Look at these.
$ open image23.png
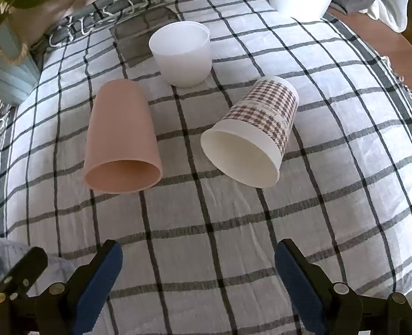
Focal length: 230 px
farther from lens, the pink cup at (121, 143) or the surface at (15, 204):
The surface at (15, 204)
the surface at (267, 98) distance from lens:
18.2 centimeters
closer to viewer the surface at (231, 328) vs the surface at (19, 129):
The surface at (231, 328)
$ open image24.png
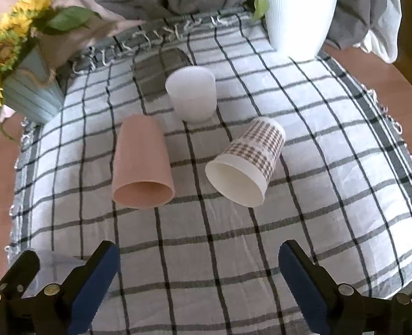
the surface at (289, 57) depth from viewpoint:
38.7 centimeters
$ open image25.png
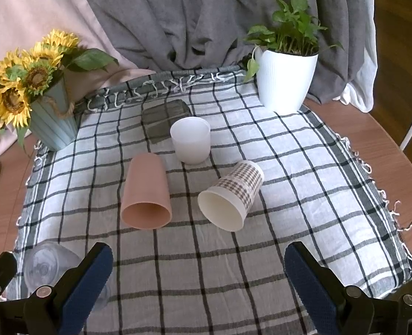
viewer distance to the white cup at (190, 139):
36.7 centimeters
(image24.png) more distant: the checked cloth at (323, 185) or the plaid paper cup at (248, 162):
The checked cloth
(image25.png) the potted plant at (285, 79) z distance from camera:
42.2 centimeters
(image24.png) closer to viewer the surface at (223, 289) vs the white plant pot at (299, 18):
The surface at (223, 289)
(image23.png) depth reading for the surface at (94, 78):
30.3 centimeters
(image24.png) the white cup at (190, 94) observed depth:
28.4 centimeters
